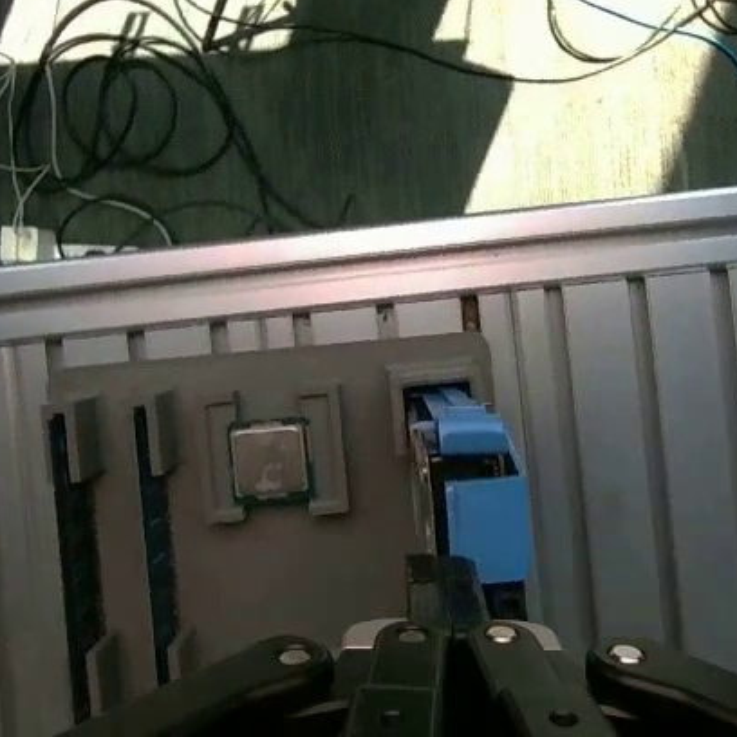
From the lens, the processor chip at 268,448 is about 31.8 cm away.
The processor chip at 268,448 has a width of 3.4 cm.
